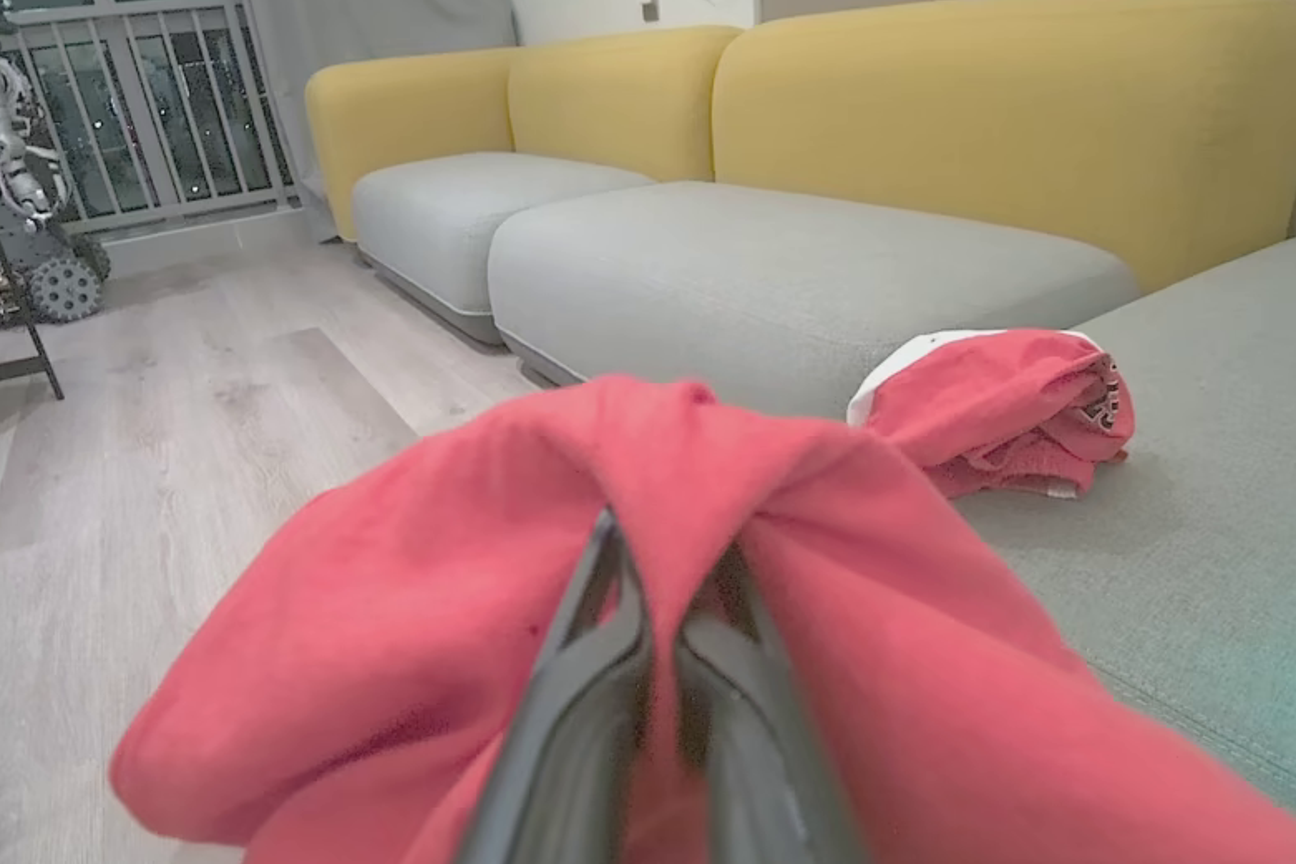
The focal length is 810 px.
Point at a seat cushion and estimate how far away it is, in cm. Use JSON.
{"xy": [750, 289], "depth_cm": 107.4}
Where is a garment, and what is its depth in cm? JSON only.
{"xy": [994, 402], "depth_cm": 49.0}
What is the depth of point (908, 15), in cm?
148.0
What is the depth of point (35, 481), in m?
1.552
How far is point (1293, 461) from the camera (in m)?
0.525
